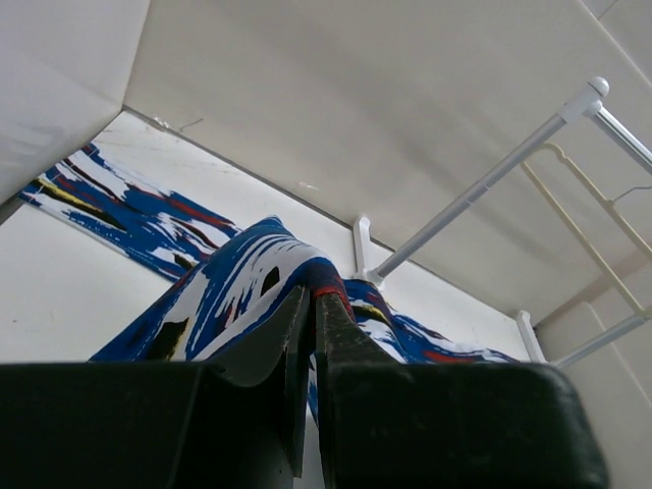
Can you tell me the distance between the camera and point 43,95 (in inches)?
17.95

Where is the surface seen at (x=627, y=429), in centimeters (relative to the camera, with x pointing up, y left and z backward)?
(-38.2, -63.7, -84.3)

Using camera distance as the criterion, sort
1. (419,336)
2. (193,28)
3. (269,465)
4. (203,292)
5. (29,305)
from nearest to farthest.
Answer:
(269,465) < (203,292) < (29,305) < (193,28) < (419,336)

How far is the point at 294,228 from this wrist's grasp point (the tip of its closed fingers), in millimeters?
619

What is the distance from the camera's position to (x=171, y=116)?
0.718m

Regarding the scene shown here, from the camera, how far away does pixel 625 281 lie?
988mm

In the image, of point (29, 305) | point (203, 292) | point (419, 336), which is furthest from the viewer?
point (419, 336)

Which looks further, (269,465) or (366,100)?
(366,100)

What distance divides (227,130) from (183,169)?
0.377 ft

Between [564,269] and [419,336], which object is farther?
[564,269]

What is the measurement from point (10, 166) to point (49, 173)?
2.31 inches

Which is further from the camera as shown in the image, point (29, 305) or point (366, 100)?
point (366, 100)

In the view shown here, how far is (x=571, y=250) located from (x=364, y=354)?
1.057m

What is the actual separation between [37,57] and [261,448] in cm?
51.2

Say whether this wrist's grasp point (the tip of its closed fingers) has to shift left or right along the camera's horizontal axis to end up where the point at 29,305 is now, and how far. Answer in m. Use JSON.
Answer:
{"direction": "left", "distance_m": 0.307}

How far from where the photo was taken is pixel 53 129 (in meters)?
0.518

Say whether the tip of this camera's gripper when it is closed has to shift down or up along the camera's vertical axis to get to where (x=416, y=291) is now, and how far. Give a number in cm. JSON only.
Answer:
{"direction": "down", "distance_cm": 7.4}

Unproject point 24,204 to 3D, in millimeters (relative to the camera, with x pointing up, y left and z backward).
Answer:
(56, 371, -481)

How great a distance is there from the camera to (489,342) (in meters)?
0.906

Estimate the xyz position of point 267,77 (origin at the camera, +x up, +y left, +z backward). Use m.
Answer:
(0.296, 0.106, -0.682)

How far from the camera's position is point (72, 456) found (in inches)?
1.16

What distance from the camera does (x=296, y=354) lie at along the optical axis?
3.80 inches

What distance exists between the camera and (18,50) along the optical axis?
0.381 m

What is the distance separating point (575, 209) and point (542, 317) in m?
0.371

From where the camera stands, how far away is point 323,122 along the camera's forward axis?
0.739 meters

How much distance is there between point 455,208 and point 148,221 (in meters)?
0.464

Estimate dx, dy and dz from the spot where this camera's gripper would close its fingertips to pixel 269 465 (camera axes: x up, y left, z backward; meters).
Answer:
(-0.022, 0.005, 0.078)
